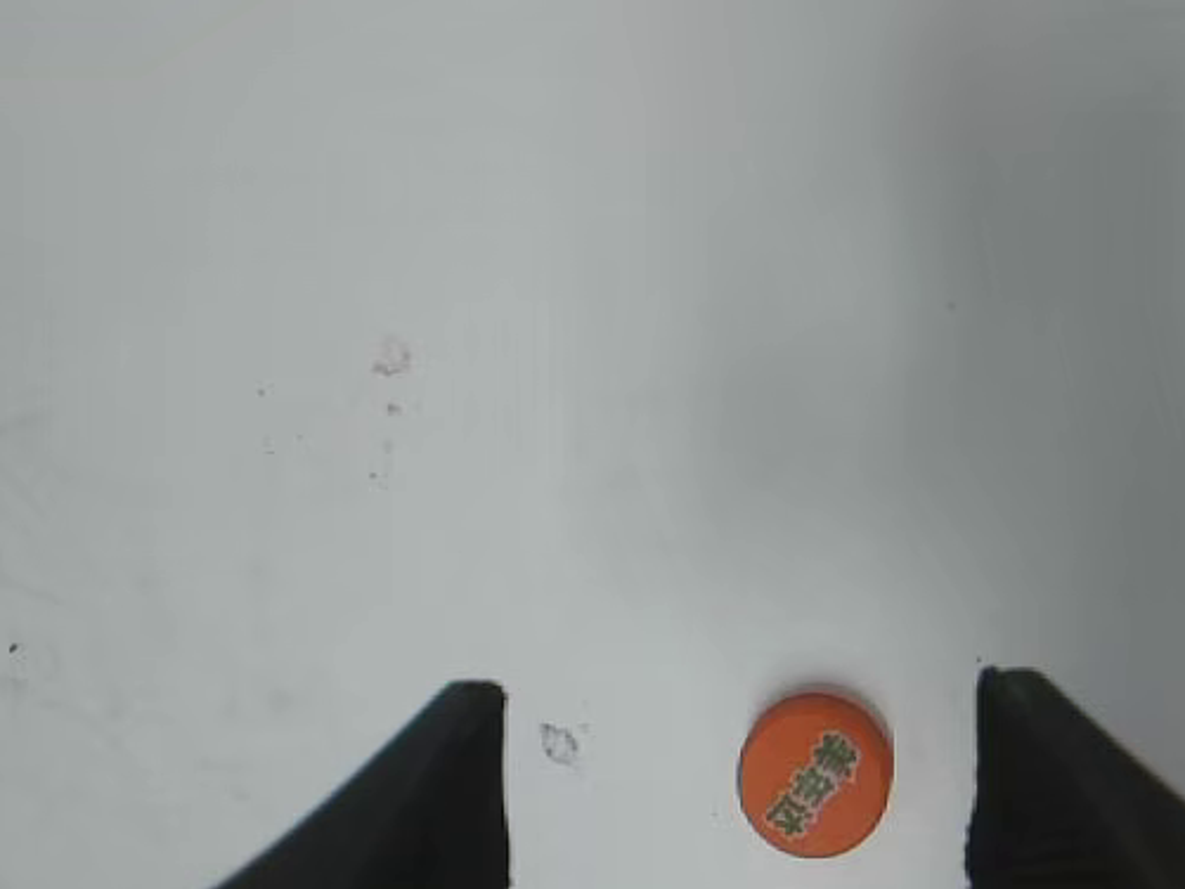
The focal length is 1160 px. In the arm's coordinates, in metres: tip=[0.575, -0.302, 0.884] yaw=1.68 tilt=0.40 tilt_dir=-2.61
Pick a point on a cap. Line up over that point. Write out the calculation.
Cap: at (812, 771)
Going straight down, the gripper lands at: (820, 621)
Offset right in the picture ≈ -0.001 m
Offset up in the picture ≈ -0.027 m
Picture right, in the arm's axes = (cos(yaw), sin(yaw)) = (cos(1.68), sin(1.68)) = (-0.109, 0.994)
Picture up, in the arm's axes = (-sin(yaw), cos(yaw)) = (-0.994, -0.109)
Move = offset right × picture right + offset up × picture up = -0.001 × (-0.109, 0.994) + (-0.027) × (-0.994, -0.109) = (0.027, 0.002) m
New position = tip + move = (0.575, -0.302) + (0.027, 0.002) = (0.602, -0.300) m
Distance to move = √(0.027² + 0.002²) = 0.027 m
Lined up already (within 0.02 m)? 0.027 ≥ 0.02, so no
